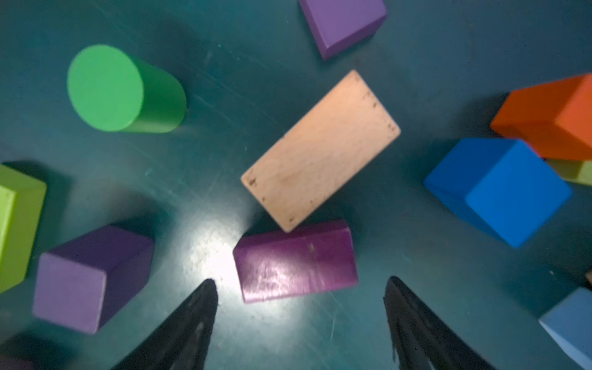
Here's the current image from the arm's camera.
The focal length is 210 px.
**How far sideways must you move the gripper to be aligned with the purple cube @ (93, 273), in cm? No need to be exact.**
Estimate: 9 cm to the left.

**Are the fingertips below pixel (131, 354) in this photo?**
No.

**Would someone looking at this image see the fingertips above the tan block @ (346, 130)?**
No.

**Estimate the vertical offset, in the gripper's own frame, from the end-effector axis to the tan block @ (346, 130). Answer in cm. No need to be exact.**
Shift 7 cm up.

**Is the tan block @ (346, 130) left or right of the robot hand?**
The answer is right.

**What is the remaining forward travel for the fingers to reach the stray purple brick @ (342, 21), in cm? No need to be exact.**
Around 4 cm forward.

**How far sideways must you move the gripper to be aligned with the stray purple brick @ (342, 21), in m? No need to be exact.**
Probably 0.02 m to the right.

